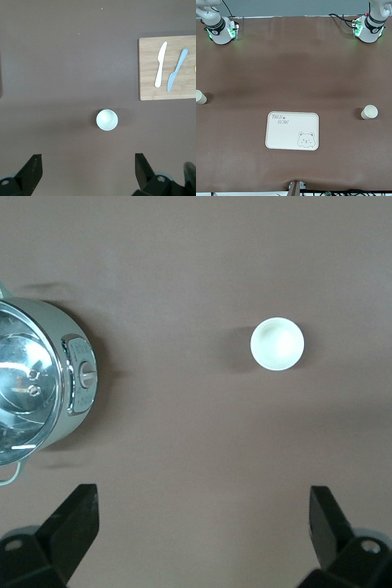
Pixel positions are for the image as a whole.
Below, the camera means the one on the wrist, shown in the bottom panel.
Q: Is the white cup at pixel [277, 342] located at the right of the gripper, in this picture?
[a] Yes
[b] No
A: [a]
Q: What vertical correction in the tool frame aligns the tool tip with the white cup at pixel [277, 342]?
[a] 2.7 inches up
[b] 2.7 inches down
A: [a]
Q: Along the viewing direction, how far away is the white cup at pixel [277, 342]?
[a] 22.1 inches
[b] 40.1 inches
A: [a]
